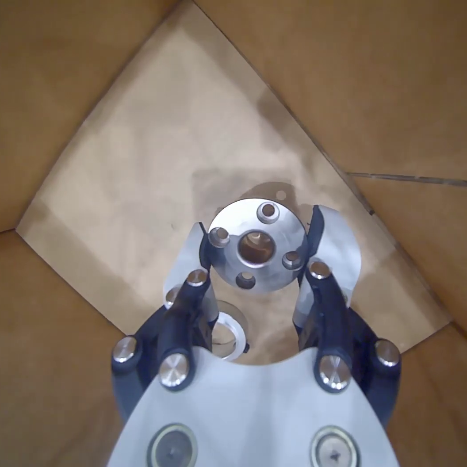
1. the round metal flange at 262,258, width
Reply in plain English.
Somewhere near 50 millimeters.
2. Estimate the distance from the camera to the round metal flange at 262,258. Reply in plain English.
Roughly 112 millimeters from the viewpoint.
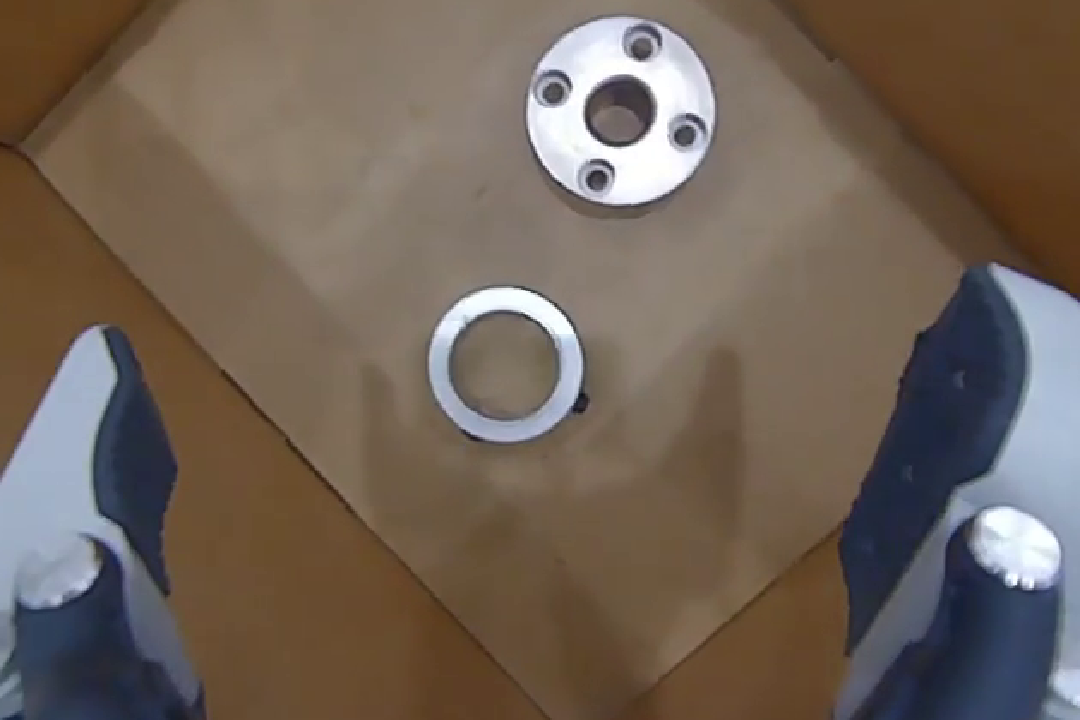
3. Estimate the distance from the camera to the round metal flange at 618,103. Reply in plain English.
Roughly 265 millimeters from the viewpoint.
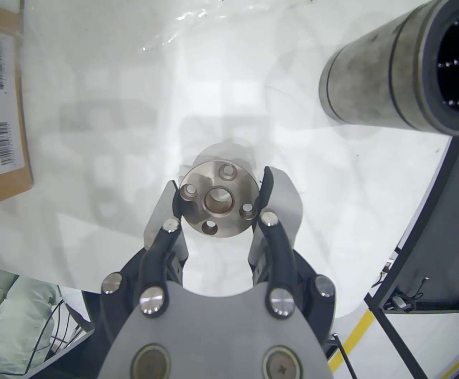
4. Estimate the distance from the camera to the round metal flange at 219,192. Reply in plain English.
Roughly 112 millimeters from the viewpoint.
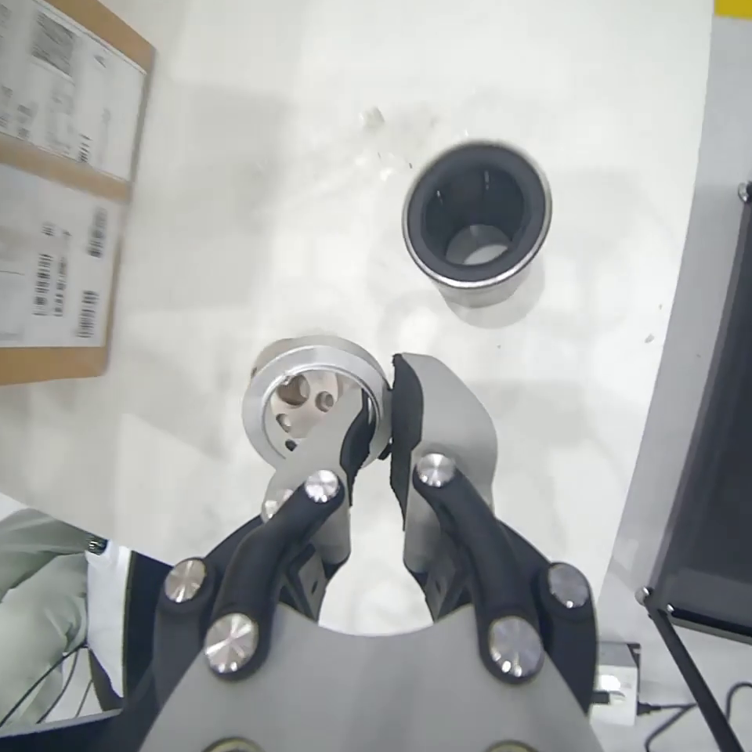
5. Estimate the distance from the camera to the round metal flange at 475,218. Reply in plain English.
Roughly 172 millimeters from the viewpoint.
